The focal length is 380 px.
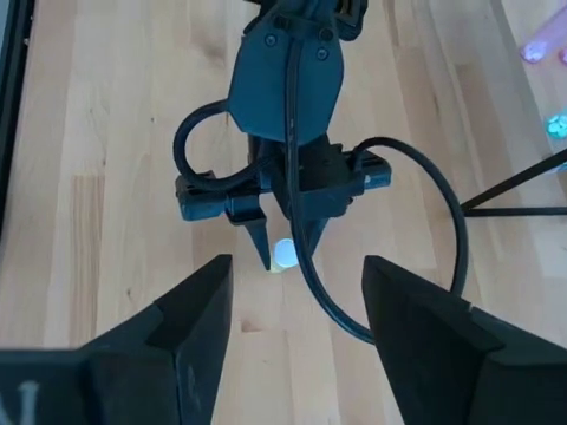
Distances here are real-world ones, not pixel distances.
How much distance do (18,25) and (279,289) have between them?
17.51 inches

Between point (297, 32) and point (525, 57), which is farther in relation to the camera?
point (525, 57)

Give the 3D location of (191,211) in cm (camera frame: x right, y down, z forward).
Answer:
(-7.0, -0.1, 28.7)

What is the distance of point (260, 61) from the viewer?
200mm

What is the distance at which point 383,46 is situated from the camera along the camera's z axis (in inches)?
21.71

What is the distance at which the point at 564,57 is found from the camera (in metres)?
0.395

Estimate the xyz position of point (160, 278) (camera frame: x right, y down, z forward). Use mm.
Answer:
(-128, 68, 390)

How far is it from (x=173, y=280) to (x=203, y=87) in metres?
0.239

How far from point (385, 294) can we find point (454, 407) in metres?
0.028

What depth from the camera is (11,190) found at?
38.4cm

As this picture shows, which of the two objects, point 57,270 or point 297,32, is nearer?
point 297,32

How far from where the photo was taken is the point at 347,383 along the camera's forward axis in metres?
0.400

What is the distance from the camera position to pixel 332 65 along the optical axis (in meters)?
0.204

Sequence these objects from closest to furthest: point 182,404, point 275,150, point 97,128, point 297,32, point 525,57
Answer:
point 182,404, point 297,32, point 275,150, point 525,57, point 97,128

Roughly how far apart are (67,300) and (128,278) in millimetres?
60

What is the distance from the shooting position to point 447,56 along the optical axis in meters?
0.572

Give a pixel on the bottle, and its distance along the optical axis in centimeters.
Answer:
(285, 255), 36.2 centimeters

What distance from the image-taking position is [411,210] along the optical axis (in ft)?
1.570
